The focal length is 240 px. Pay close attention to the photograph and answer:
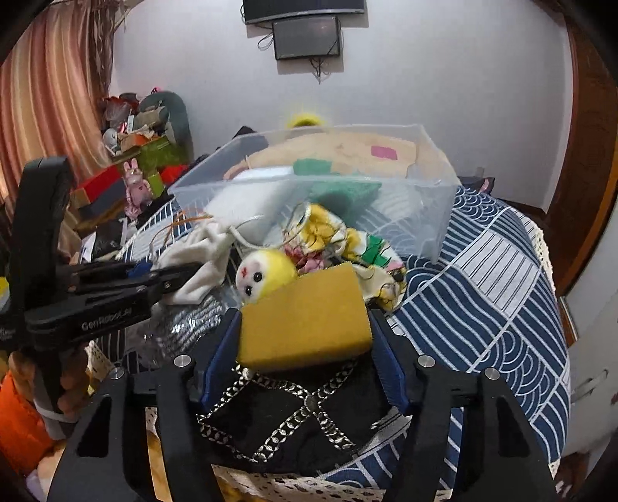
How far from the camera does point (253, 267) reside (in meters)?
0.160

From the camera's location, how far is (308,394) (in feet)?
0.365

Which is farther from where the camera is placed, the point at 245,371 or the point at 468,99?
the point at 468,99

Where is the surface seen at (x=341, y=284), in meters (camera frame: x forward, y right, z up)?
(0.113, 0.019, -0.013)

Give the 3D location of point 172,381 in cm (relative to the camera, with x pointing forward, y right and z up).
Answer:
(6.1, -4.2, -4.0)

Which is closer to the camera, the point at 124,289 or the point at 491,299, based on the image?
the point at 124,289

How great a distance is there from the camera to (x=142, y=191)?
914 mm

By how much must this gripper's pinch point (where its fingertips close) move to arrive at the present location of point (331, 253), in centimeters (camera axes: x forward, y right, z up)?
(3.8, 2.0, 3.9)

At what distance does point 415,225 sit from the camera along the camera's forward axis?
164 millimetres

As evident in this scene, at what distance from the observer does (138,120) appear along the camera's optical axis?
4.182 ft

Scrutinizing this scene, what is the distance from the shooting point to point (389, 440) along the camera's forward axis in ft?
0.319

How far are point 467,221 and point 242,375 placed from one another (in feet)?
0.809

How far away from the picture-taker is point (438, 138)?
125.8 centimetres

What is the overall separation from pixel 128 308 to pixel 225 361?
66 millimetres

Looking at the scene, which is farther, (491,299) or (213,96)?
(213,96)

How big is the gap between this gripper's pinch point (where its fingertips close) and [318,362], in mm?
29

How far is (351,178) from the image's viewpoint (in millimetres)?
153

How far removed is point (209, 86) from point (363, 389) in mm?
1853

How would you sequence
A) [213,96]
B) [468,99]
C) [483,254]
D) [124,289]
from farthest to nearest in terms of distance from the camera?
[213,96] > [468,99] > [483,254] > [124,289]

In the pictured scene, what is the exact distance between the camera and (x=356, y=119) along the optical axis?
131.5cm

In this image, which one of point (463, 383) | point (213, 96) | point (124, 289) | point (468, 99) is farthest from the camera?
point (213, 96)

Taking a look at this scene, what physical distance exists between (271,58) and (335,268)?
1.614m

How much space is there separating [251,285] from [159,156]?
166.6 centimetres

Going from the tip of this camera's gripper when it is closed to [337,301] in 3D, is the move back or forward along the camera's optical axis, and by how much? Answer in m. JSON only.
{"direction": "back", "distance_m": 0.021}

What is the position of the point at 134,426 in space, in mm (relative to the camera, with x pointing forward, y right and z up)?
(47, -53, -54)

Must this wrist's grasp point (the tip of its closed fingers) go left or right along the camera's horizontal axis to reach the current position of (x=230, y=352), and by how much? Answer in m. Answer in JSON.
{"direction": "left", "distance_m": 0.031}

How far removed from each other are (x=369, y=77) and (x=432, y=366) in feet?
5.150
